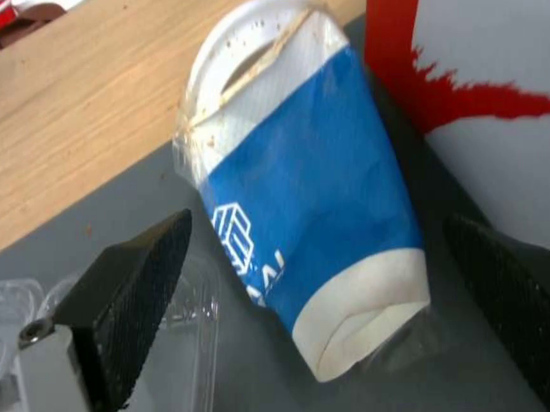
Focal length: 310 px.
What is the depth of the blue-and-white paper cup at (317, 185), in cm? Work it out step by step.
Physical size ≈ 8.8 cm
Opposite edges: (212, 224), (395, 157)
Size in the image = √((395 - 212)² + (224 - 157)²) = 195 px
Depth = focal length · physical size / size in the image = 310 · 8.8 / 195 = 14.0 cm
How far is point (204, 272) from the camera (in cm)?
18.4
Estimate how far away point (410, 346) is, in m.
0.15
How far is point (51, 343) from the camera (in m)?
0.06
